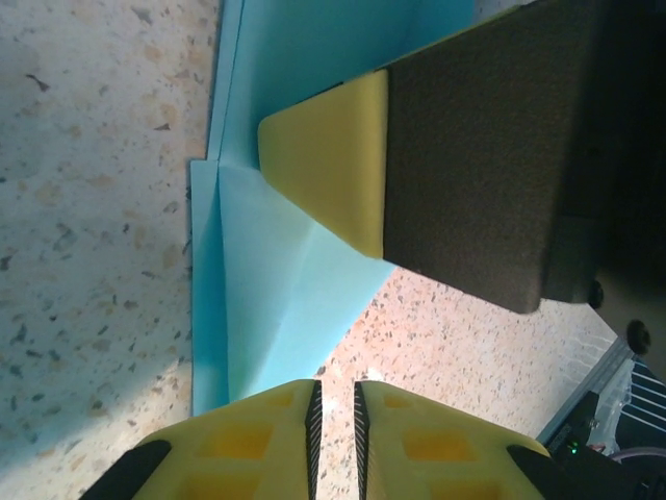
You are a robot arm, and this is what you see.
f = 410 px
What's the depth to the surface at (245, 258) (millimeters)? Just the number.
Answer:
105
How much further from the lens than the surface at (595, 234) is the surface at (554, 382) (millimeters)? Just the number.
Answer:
275
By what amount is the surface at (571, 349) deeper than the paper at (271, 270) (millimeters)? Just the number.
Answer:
239
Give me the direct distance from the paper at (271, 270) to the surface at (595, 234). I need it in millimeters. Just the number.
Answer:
77
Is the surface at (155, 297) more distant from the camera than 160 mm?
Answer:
no
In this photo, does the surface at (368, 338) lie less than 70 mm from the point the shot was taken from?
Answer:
no
